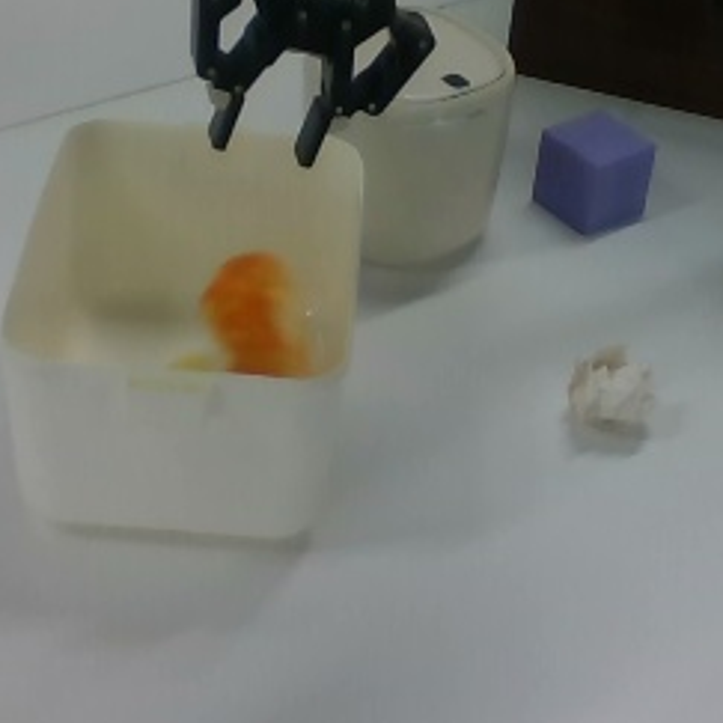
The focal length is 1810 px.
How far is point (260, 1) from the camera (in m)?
0.964
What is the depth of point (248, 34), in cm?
99.3
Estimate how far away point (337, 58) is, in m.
0.987
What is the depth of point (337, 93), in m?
1.006
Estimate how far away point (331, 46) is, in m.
0.988
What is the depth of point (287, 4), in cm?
96.7
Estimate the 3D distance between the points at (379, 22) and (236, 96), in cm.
8.9
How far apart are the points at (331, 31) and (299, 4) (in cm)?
3.0
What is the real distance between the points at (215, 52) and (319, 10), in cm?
6.0
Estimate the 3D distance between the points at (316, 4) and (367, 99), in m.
0.070
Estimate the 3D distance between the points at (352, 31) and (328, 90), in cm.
4.6
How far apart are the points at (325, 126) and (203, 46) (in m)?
0.090
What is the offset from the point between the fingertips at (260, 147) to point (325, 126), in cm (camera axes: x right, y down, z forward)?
3.8, -1.2, -1.2
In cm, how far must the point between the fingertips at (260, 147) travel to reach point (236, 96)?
4.6
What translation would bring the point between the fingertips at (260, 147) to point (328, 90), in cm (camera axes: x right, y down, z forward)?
4.0, -3.1, -2.5
